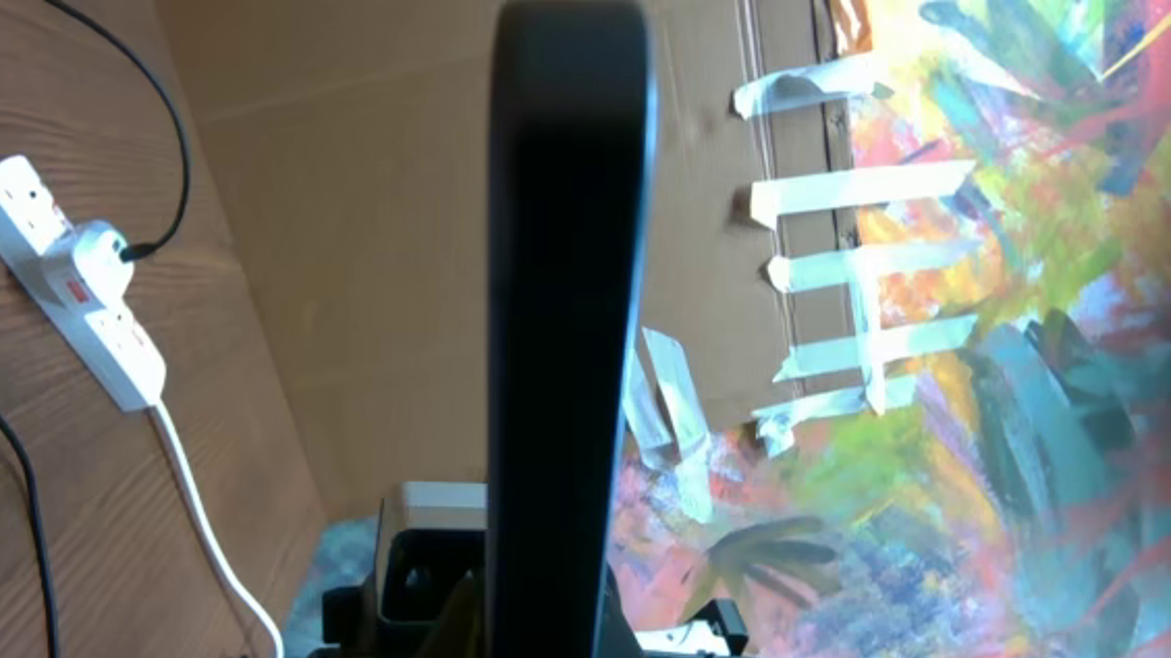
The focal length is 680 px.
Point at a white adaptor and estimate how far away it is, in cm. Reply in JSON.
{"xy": [61, 258], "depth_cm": 44.7}
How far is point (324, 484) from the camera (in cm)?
100.6
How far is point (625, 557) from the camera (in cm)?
108.1
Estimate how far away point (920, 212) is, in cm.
96.0
